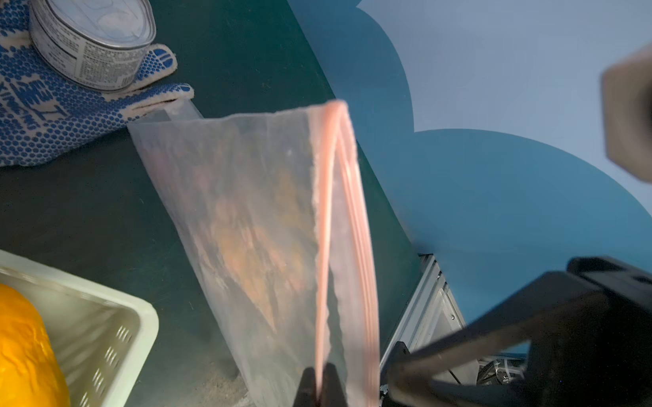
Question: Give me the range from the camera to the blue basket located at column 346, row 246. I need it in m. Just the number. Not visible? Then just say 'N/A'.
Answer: N/A

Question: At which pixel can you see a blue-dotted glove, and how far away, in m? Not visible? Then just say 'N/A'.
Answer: column 4, row 96, 0.189 meters

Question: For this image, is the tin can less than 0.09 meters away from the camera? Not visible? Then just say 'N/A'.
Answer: No

